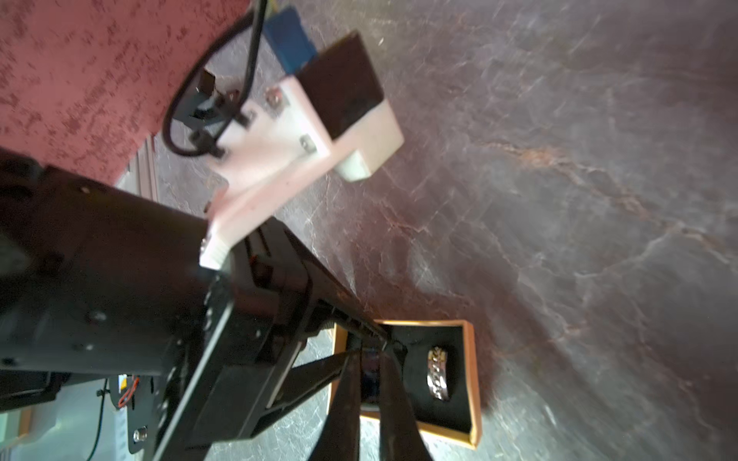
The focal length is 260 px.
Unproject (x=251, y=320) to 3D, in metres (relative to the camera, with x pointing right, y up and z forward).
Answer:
(-0.030, -0.024, 0.070)

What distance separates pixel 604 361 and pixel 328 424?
12.7 centimetres

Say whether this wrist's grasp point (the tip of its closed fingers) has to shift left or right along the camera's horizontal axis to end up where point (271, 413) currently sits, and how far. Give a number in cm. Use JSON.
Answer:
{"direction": "left", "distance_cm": 3.8}

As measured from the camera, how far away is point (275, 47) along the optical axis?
0.300 ft

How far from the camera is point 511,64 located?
0.529ft

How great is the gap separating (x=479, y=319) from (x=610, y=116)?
0.388ft

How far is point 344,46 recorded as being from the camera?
92mm

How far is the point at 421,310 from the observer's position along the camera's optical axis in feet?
0.523

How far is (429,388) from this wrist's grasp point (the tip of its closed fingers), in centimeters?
6.0

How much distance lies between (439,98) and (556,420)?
182mm

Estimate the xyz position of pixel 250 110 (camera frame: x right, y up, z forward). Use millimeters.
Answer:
(-40, 38, 93)

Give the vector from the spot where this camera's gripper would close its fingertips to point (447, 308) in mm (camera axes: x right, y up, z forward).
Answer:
(49, 5, 57)

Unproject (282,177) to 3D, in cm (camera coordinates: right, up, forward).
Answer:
(-3.0, 1.6, 9.4)

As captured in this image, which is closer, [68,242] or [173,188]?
[68,242]

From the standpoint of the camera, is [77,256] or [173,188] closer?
[77,256]

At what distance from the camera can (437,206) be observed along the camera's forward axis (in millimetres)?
167

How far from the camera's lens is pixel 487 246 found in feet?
0.485

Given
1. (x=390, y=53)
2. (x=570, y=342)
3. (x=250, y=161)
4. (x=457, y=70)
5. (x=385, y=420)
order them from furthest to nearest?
(x=390, y=53) > (x=457, y=70) > (x=570, y=342) > (x=250, y=161) > (x=385, y=420)

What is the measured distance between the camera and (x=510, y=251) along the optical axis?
14.2 centimetres

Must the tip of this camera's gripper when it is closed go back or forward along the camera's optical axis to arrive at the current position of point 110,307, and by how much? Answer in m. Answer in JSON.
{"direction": "back", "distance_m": 0.022}

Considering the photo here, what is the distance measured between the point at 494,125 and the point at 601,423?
14.7 centimetres

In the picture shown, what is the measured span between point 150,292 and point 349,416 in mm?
68

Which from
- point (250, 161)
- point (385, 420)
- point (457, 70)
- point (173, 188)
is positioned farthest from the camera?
point (173, 188)

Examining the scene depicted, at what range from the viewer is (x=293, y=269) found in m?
0.096

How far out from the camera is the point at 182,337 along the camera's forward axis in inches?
3.35

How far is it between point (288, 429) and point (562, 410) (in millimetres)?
174
